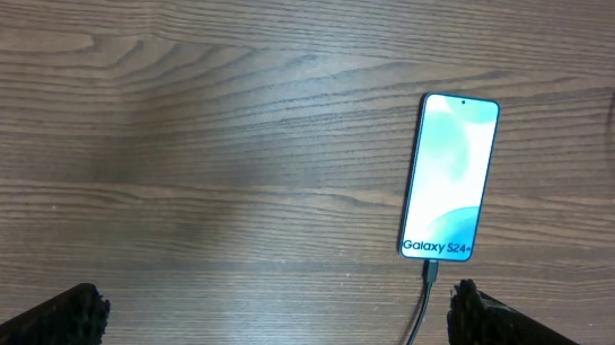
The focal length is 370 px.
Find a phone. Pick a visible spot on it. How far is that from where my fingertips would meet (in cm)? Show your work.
Where the fingertips would meet: at (278, 305), depth ≈ 9.5 cm
Phone: at (457, 118), depth ≈ 33.6 cm
Forward = object depth - fingertip depth = 33.6 - 9.5 = 24.1 cm
Right of the fingertips ≈ 16.3 cm
Down from the fingertips ≈ -8.6 cm
Total distance = √(forward² + right² + down²) = √(24.1² + 16.3² + (-8.6)²) = 30.3 cm
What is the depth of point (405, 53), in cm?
33.1
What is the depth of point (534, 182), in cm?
36.6
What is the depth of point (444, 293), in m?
0.373
